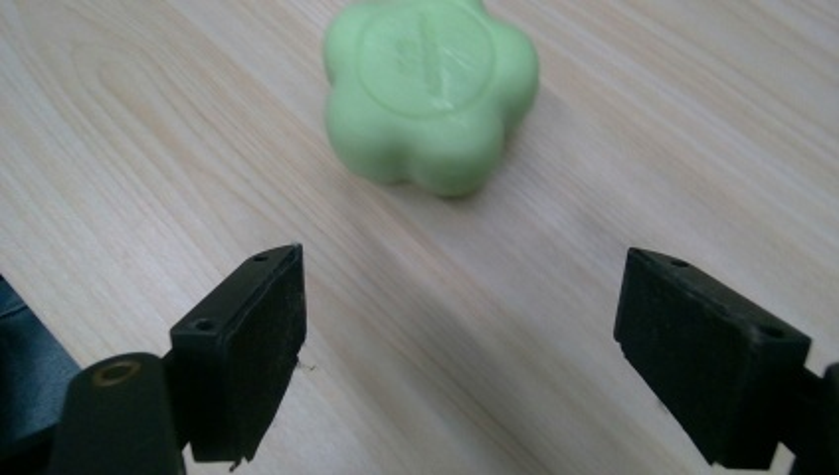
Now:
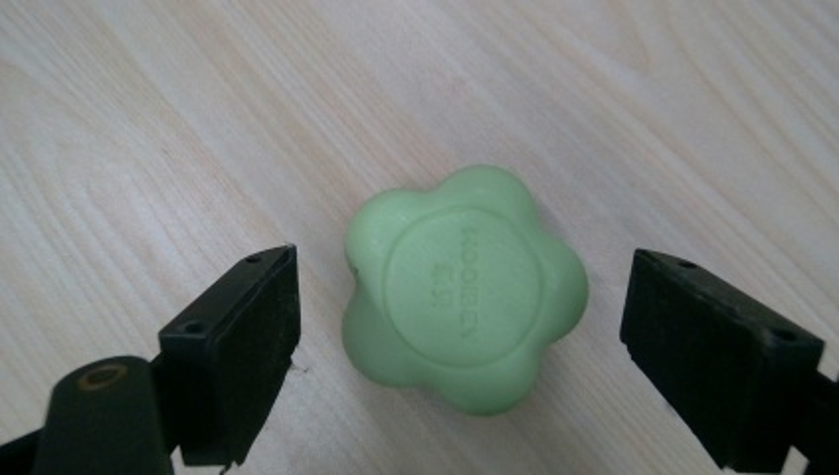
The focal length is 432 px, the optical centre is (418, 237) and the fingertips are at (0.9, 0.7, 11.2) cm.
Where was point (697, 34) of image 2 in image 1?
out of view
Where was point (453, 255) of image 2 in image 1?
[414, 33]
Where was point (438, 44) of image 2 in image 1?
out of view
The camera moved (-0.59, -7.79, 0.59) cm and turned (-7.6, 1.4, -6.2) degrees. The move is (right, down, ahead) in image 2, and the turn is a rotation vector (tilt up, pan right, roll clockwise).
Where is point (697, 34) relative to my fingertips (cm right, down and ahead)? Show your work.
Match in image 1: out of view, so can't triangulate
Depth by eye ≈ 14.9 cm
Right of the camera = (x − centre x) × depth ÷ focal length = (697 − 418) × 14.9 ÷ 432 = 9.6 cm
Down from the camera = (y − centre y) × depth ÷ focal length = (34 − 237) × 14.9 ÷ 432 = -7.0 cm
Offset = (right, down, depth) − fingertips = (9.6, -7.0, 14.9) − (0.9, 0.7, 11.2) = (8.7, -7.7, 3.7) cm
Between the fingers? no
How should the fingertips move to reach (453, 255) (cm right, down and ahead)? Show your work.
Match in image 1: (414, 33)
Lens distortion: small
Without the rotation = (414, 33) rotated by (7.6, -1.4, 6.2) degrees = (430, -42)
Shift in y = -42 − 255 = -297 px
Pixels from centre = -42 − 237 = -279 px
Depth = (focal length × move down − pixels from centre × move ahead) ÷ shift = (432 × (-7.79) − (-279) × 0.59) ÷ (-297) = (-3365.28 − (-164.61)) ÷ (-297) = -3200.67 ÷ (-297) = 10.8 cm
Right of the camera = (x − centre x) × depth ÷ focal length = (453 − 418) × 10.8 ÷ 432 = 0.9 cm
Down from the camera = (y − centre y) × depth ÷ focal length = (255 − 237) × 10.8 ÷ 432 = 0.5 cm
Offset = (right, down, depth) − fingertips = (0.9, 0.5, 10.8) − (0.9, 0.7, 11.2) = (0.0, -0.2, -0.4) cm
Between the fingers? yes
